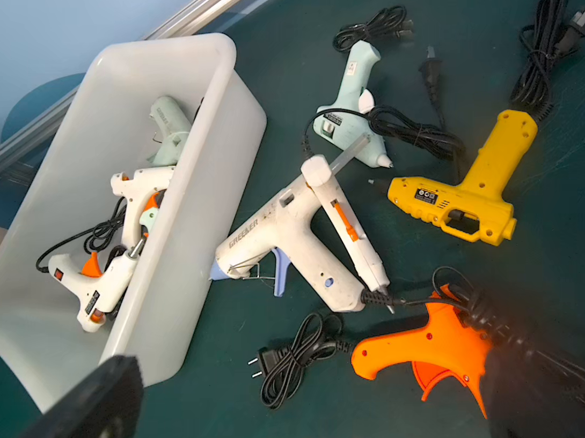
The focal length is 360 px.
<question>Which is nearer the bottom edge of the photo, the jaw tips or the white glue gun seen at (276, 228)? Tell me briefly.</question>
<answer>The jaw tips are closer to the bottom edge than the white glue gun seen at (276, 228).</answer>
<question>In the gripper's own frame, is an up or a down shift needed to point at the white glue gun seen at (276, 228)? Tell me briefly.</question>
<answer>Move down.</answer>
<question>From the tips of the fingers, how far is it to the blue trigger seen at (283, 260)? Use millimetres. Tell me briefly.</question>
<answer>Estimated at 306 millimetres.</answer>
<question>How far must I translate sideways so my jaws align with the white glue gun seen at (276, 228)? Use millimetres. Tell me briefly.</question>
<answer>Close to 31 millimetres to the left.</answer>
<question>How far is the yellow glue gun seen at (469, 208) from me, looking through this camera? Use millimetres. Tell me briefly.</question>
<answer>Depth: 308 millimetres.</answer>
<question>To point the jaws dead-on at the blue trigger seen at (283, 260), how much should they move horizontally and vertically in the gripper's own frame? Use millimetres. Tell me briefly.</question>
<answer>It's 24 millimetres to the left and 169 millimetres down.</answer>
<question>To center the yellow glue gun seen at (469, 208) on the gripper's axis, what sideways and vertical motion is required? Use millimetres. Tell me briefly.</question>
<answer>You'd move 140 millimetres to the right and 74 millimetres down.</answer>
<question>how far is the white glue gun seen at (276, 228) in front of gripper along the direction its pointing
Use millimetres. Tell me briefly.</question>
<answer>256 millimetres forward.</answer>
